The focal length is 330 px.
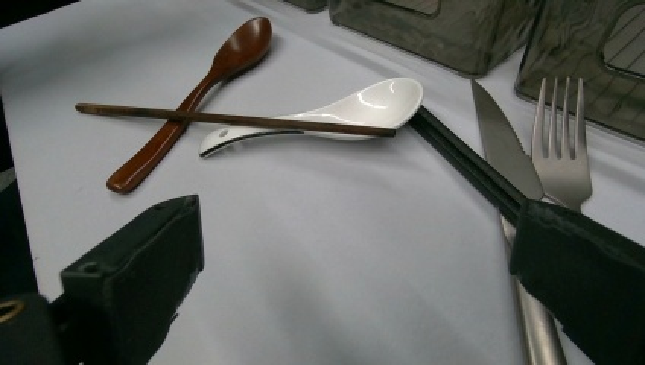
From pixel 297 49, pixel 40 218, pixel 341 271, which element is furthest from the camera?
pixel 297 49

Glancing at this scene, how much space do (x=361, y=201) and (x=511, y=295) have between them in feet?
0.241

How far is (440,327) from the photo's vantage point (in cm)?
12.1

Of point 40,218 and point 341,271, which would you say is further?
point 40,218

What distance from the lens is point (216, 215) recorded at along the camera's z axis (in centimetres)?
17.2

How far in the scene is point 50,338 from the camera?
0.044 m

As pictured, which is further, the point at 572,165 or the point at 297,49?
the point at 297,49

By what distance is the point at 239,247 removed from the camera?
157mm

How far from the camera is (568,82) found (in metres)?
0.167

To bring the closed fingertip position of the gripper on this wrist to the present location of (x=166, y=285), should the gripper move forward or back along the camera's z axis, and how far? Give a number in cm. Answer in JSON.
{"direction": "back", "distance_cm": 4.6}

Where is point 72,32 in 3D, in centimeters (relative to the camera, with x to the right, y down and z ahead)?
(-28.6, -17.1, 37.5)

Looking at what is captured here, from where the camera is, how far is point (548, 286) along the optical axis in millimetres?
74

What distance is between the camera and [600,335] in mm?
64

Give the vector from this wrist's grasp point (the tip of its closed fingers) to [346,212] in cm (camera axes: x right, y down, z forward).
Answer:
(0.3, 0.8, 4.8)

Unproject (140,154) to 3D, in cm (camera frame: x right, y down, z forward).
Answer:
(-11.1, -1.7, 20.2)

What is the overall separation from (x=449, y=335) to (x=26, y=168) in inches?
10.86

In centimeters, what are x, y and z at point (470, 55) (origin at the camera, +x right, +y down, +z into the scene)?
(9.1, -7.8, 20.1)

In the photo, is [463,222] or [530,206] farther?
[463,222]

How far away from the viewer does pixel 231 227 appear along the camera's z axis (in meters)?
0.165

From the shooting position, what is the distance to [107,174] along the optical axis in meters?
0.207

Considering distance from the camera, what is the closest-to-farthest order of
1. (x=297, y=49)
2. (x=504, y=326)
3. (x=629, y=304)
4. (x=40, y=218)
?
(x=629, y=304), (x=504, y=326), (x=40, y=218), (x=297, y=49)

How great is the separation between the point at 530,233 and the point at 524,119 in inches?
5.13

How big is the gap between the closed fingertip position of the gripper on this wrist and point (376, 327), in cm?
5.1

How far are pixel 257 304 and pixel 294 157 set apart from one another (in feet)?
0.279

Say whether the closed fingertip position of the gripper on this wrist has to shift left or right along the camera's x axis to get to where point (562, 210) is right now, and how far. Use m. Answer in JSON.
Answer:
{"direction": "right", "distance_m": 0.045}

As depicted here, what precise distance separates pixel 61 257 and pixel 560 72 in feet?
0.897

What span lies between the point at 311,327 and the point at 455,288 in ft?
0.192
